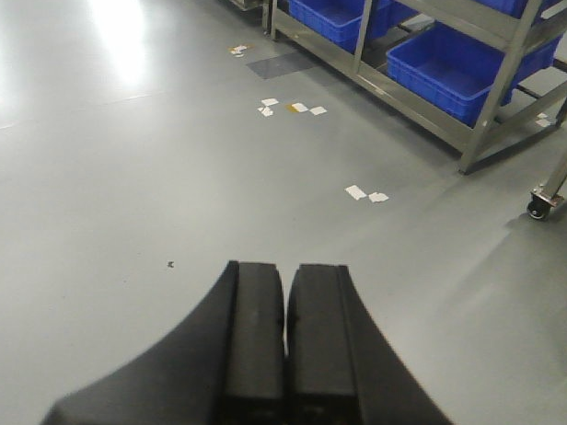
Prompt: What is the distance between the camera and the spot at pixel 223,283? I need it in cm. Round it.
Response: About 11 centimeters

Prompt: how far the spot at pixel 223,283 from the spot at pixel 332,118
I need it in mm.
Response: About 1865 millimeters

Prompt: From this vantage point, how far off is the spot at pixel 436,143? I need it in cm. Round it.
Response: About 186 centimeters

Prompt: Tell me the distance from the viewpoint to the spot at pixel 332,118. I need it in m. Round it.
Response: About 1.92 meters

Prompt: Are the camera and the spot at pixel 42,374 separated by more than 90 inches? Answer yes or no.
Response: No

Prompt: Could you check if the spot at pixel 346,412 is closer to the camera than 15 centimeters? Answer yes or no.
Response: Yes

